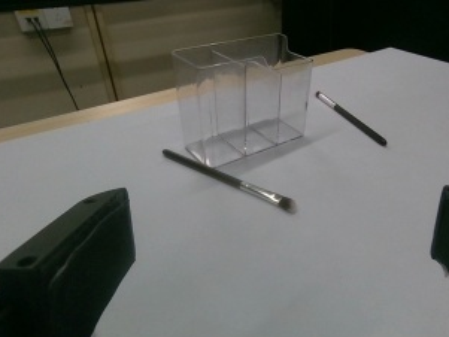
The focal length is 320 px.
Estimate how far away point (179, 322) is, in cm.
19.0
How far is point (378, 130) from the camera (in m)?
0.382
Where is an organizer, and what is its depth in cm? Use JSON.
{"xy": [242, 78], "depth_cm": 28.0}
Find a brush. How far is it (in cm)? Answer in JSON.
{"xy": [279, 200], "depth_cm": 27.5}
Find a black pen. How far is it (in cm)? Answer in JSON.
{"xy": [324, 99], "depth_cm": 44.6}
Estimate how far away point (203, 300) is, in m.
0.202
